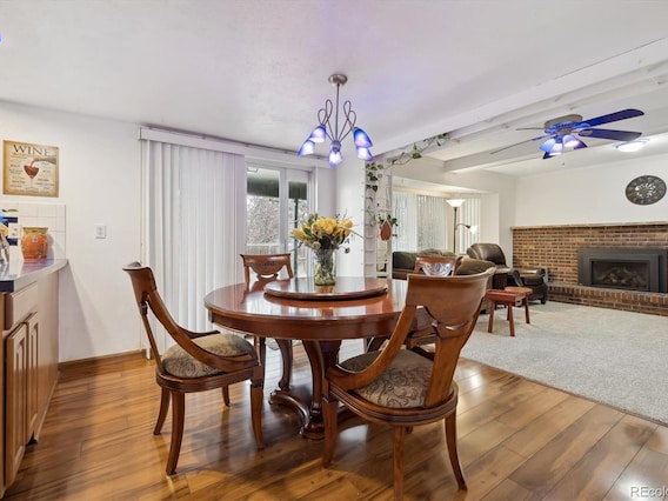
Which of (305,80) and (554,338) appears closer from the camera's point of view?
(305,80)

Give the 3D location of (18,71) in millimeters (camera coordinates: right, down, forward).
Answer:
(-2060, -1170, 2080)

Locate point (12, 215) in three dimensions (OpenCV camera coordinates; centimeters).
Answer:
(-255, -28, 253)

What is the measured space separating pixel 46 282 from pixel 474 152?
503 cm

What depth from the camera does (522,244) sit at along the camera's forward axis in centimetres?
661

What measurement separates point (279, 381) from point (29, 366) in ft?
4.52

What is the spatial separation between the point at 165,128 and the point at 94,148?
24.6 inches

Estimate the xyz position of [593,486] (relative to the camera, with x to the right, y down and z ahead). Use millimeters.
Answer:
(1118, 1017, 1414)

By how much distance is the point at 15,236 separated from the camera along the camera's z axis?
8.30 ft

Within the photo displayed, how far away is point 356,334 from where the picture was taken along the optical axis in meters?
1.27

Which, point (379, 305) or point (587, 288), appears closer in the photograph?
point (379, 305)

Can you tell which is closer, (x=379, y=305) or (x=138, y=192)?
(x=379, y=305)

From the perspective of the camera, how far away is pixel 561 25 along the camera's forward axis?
1.73 m

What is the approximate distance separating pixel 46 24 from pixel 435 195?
608 cm

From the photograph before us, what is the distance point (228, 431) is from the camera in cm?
181

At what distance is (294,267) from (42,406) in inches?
106

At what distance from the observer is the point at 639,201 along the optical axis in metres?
5.26

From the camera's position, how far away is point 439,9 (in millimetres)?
1588

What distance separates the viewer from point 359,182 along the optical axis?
402 centimetres

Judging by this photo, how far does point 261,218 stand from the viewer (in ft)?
12.8

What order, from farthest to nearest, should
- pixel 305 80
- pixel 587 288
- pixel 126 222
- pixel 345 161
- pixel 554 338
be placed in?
1. pixel 587 288
2. pixel 345 161
3. pixel 554 338
4. pixel 126 222
5. pixel 305 80

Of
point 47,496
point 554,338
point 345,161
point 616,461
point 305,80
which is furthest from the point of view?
point 345,161

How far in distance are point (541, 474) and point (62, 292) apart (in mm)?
3518
